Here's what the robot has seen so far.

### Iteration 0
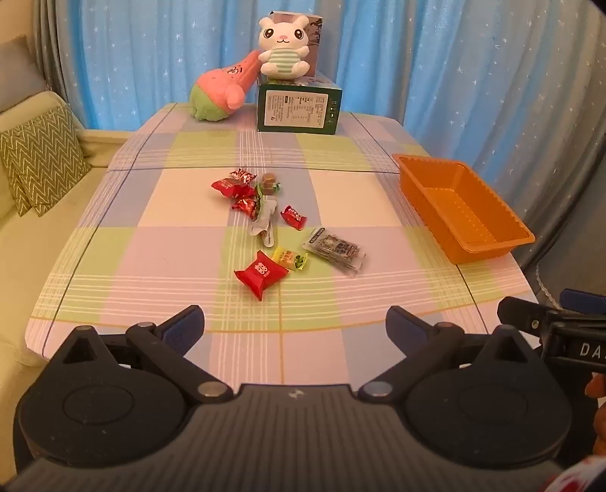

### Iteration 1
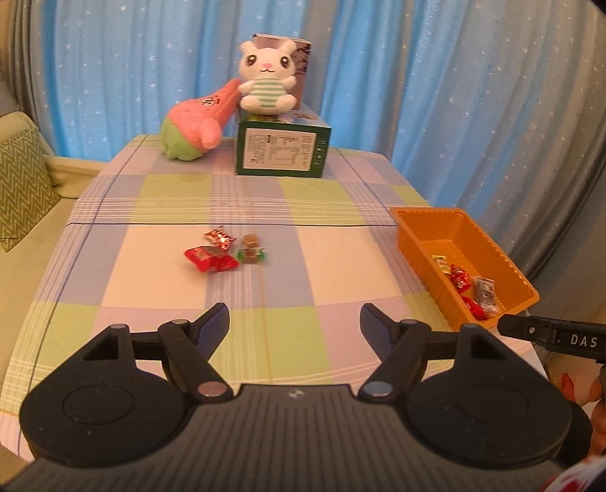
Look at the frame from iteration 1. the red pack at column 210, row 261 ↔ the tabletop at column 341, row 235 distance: 25 cm

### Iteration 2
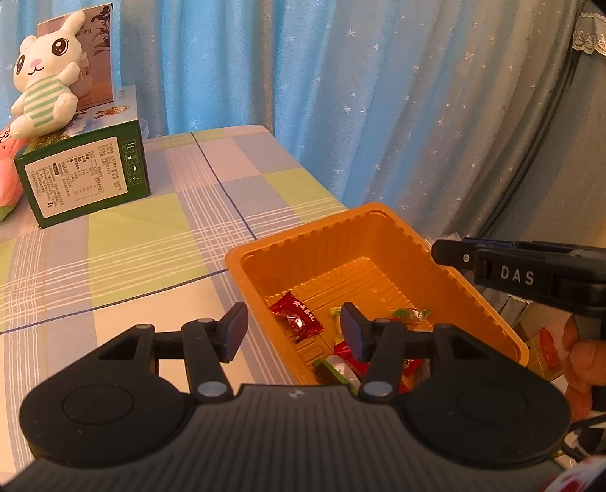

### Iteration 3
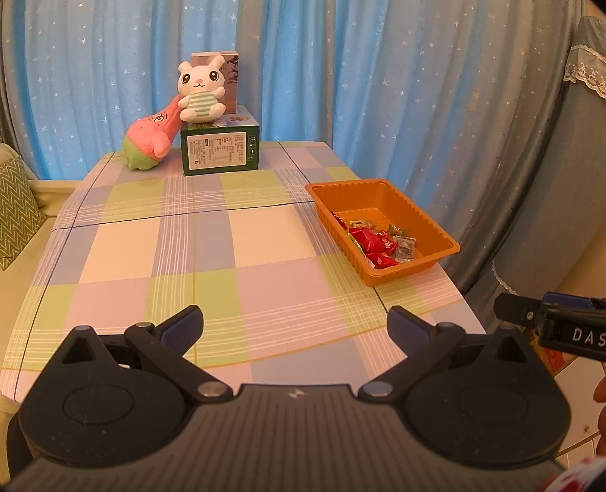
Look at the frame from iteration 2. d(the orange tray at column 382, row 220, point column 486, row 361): 30 cm
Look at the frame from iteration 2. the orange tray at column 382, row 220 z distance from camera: 35 cm
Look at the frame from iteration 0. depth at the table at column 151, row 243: 38 cm
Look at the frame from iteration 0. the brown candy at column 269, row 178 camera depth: 51 cm
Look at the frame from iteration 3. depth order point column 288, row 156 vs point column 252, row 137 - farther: point column 288, row 156
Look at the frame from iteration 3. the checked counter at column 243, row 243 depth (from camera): 52 cm
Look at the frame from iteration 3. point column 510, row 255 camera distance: 103 cm
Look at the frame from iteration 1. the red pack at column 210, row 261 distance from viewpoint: 36 cm
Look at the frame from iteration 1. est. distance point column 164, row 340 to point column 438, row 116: 105 cm
